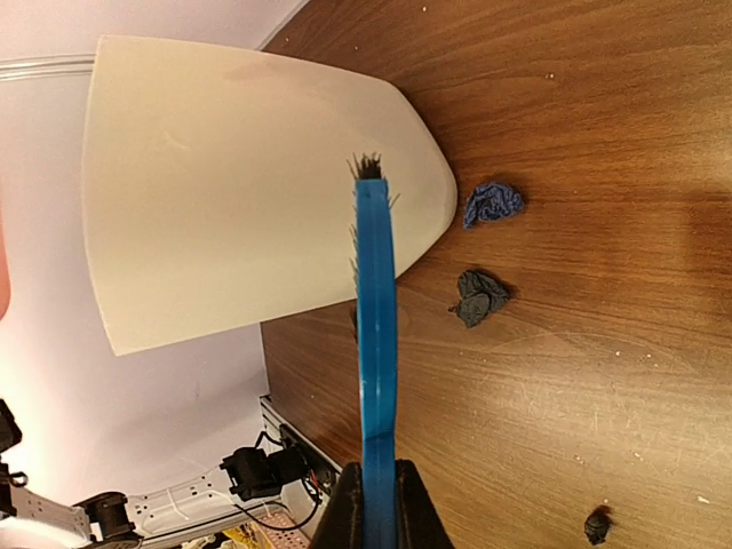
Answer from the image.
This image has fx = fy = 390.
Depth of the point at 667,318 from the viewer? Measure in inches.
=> Roughly 7.3 inches.
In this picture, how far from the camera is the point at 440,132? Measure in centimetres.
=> It's 31.6 centimetres away.
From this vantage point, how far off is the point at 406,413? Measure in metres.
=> Depth: 0.402 metres.
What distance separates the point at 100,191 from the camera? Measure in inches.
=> Roughly 5.7 inches from the viewpoint.
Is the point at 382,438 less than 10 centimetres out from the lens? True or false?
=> True
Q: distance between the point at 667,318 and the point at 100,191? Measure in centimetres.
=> Estimated: 31.2 centimetres.
